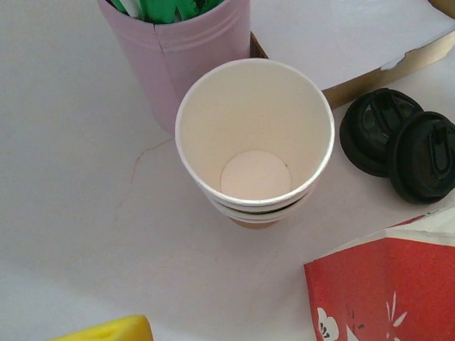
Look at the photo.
- If this photo were mirrored left to right, would the black lid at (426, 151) end up on the left half?
- Yes.
- If you cut out the black lid and the paper cup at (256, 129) and pasted them in a row reversing their left-to-right order, which would be leftmost, the black lid or the paper cup?
- The black lid.
